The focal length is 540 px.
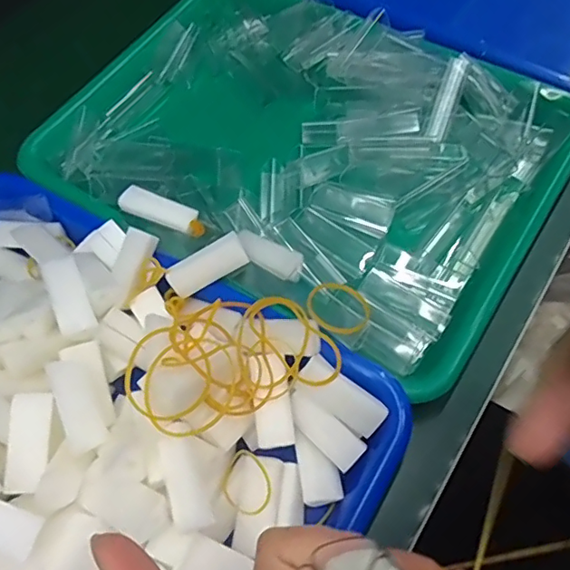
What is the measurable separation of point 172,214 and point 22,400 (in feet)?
0.43

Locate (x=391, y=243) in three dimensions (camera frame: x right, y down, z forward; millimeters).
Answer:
(68, -26, 338)

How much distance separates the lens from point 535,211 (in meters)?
0.34

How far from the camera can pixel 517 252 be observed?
0.34 meters

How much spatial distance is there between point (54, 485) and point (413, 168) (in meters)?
0.28

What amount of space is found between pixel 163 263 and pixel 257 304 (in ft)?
0.22

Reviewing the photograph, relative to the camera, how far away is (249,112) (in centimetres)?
41.1

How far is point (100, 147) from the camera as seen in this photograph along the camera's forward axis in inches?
15.23

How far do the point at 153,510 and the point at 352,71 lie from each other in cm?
30.6

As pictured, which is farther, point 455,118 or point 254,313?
point 455,118

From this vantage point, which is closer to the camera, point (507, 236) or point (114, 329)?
point (114, 329)

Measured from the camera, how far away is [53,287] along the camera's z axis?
28.6 cm

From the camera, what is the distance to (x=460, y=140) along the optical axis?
1.167ft

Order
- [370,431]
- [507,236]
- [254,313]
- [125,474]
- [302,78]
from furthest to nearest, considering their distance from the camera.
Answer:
[302,78]
[507,236]
[254,313]
[370,431]
[125,474]

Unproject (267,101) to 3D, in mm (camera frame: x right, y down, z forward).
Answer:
(-13, -140, 409)

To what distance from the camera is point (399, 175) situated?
35.6cm

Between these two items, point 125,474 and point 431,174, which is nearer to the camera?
point 125,474

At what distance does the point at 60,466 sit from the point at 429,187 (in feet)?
0.86

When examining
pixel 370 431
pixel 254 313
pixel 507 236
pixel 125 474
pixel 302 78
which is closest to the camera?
pixel 125 474

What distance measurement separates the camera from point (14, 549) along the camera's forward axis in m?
0.23

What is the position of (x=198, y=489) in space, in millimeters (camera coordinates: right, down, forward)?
(-39, 93, 245)

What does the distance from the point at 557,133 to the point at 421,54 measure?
0.11 meters

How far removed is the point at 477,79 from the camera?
37.0 centimetres
